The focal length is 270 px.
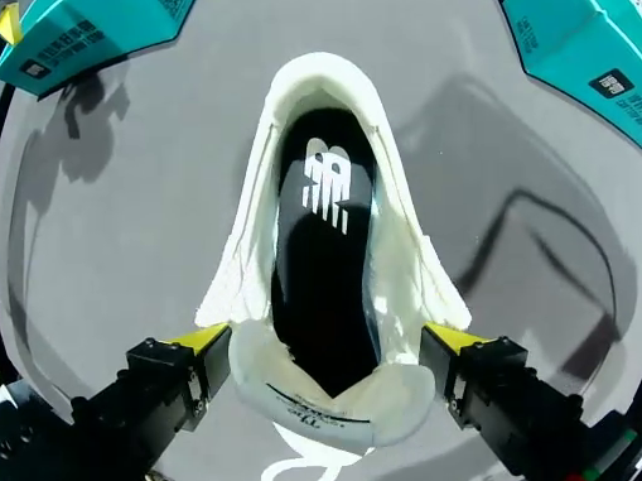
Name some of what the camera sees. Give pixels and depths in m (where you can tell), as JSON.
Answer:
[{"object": "black insole", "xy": [314, 270], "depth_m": 0.168}, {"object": "shoe", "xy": [241, 258], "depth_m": 0.119}, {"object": "box", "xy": [585, 29]}, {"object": "raised tongue", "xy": [328, 403]}]

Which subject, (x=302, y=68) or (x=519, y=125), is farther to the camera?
(x=519, y=125)

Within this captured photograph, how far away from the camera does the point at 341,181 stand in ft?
0.538

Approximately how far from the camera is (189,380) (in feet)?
0.228

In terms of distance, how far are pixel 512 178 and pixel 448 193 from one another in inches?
2.98

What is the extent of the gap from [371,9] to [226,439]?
1.602 ft

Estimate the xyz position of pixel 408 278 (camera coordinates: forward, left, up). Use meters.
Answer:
(0.122, -0.041, -0.018)

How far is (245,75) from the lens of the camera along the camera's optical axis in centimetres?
20.6

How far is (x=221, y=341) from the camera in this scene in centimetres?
9.6

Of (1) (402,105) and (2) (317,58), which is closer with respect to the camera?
(2) (317,58)

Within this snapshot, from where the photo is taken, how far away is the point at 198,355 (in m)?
0.078

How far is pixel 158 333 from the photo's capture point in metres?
0.221

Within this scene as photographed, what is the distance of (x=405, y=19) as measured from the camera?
0.195m

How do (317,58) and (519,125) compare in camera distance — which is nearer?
(317,58)

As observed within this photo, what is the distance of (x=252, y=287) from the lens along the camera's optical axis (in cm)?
12.4

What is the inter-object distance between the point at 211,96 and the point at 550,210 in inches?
13.93

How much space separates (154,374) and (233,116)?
21.0 cm

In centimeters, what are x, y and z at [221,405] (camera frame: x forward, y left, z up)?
(22.2, 10.2, -16.9)
